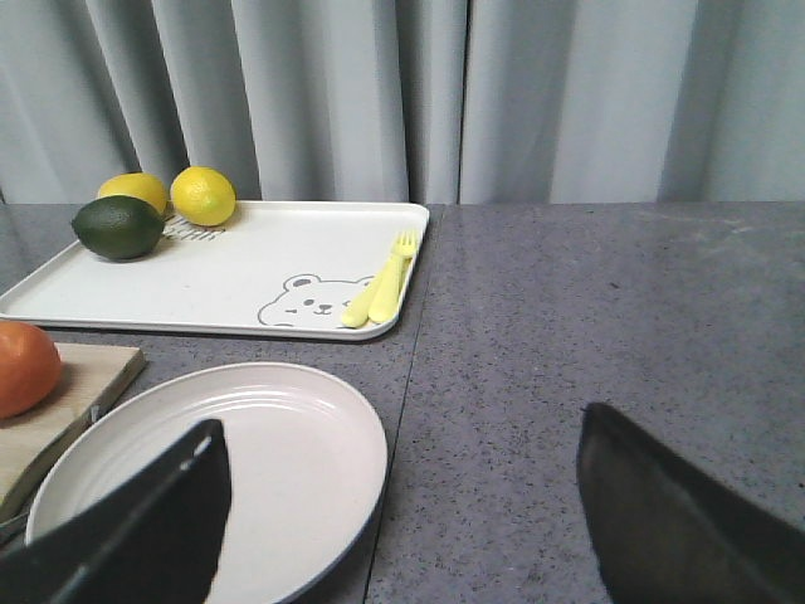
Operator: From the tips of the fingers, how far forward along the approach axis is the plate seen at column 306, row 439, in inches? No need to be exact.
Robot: Around 10 inches forward.
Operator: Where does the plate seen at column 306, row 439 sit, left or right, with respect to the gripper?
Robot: Confirmed: left.
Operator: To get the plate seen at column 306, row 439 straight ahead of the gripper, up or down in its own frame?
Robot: It's down in the gripper's frame.
